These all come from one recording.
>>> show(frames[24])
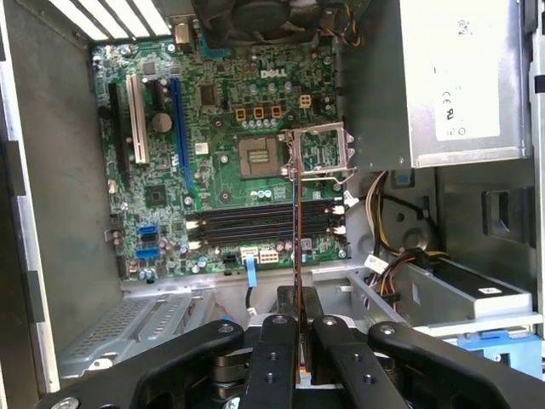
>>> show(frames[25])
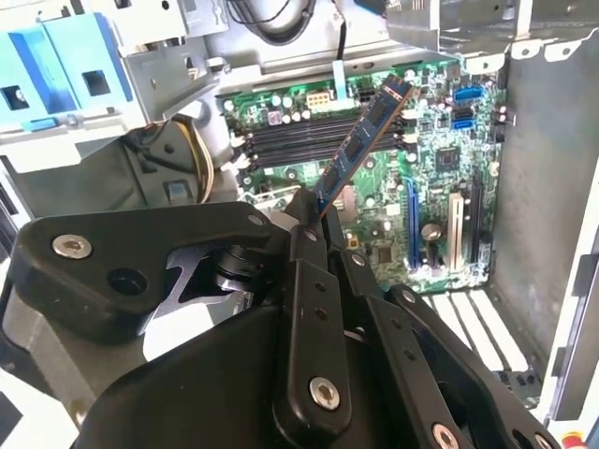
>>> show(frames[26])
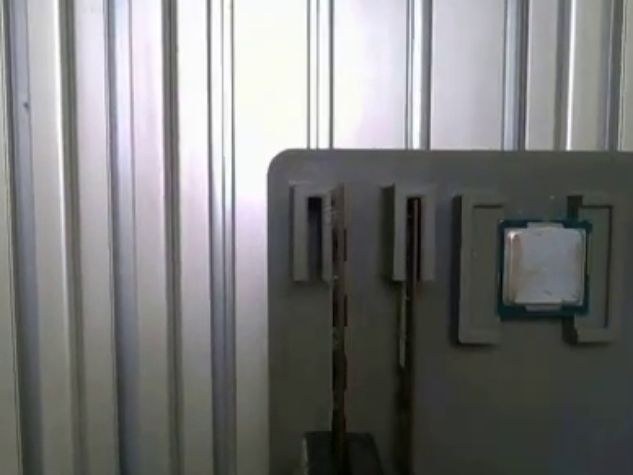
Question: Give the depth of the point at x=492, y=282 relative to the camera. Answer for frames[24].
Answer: 25.5 cm.

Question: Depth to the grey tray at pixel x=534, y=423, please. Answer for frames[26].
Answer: 25.9 cm.

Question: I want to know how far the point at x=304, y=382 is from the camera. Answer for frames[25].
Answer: 6.3 cm.

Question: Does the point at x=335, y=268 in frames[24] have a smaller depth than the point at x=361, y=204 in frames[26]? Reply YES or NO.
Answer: NO.

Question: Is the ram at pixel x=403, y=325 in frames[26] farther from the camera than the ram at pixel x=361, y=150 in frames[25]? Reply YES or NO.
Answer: YES.

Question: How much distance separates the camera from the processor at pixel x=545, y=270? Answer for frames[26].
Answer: 24.6 cm.

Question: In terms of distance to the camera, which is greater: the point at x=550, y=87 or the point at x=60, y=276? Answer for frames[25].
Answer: The point at x=550, y=87.

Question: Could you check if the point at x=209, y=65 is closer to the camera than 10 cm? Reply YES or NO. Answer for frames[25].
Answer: NO.

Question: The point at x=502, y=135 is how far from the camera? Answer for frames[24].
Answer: 21.9 cm.

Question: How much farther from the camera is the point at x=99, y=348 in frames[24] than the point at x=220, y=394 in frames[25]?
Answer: 18.6 cm.

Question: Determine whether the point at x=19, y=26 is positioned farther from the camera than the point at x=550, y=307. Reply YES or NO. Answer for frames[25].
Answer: NO.

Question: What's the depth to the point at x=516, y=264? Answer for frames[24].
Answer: 24.3 cm.

